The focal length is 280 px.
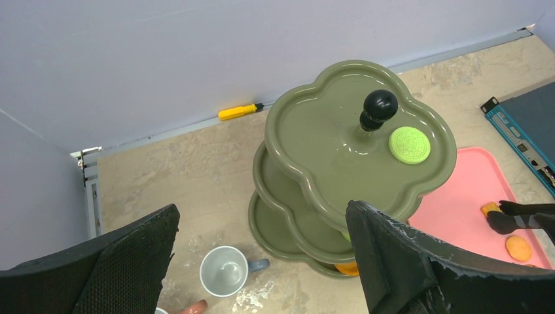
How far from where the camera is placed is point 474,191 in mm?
545

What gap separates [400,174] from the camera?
0.966 feet

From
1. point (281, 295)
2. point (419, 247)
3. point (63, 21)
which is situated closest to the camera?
point (419, 247)

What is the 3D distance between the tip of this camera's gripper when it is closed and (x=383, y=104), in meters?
0.153

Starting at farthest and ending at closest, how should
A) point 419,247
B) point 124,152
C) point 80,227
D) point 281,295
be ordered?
point 124,152 → point 80,227 → point 281,295 → point 419,247

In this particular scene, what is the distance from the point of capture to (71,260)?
0.074 m

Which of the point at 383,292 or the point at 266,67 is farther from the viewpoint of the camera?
the point at 266,67

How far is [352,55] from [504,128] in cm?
35.6

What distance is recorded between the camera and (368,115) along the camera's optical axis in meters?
0.255

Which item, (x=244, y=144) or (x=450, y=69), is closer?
(x=244, y=144)

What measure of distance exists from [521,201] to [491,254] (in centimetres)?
13.3

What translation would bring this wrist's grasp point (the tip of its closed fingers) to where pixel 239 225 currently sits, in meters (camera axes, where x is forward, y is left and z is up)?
(0.361, 0.069, -0.094)

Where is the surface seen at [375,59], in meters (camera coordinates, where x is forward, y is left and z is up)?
(0.655, -0.219, 0.234)

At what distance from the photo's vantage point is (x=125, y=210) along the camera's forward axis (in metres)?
0.515

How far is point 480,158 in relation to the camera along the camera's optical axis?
1.887ft

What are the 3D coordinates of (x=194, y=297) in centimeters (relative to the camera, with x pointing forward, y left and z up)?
(45.9, 14.4, -22.7)

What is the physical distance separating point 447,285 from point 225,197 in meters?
0.489

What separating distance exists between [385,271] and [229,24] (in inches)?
17.65

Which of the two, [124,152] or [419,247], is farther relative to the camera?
[124,152]

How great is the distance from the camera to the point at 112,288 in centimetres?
8.5

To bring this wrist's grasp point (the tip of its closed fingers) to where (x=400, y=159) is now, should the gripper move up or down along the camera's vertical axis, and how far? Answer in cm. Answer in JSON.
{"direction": "up", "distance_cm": 2.5}

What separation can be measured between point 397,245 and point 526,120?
0.668 metres

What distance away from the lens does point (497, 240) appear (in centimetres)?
50.7

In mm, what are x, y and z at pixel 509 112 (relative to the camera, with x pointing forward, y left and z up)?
(572, -468, 96)

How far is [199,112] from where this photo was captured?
0.596m

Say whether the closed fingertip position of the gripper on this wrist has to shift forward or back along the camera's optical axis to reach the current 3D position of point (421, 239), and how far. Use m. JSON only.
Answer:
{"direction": "back", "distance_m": 0.056}
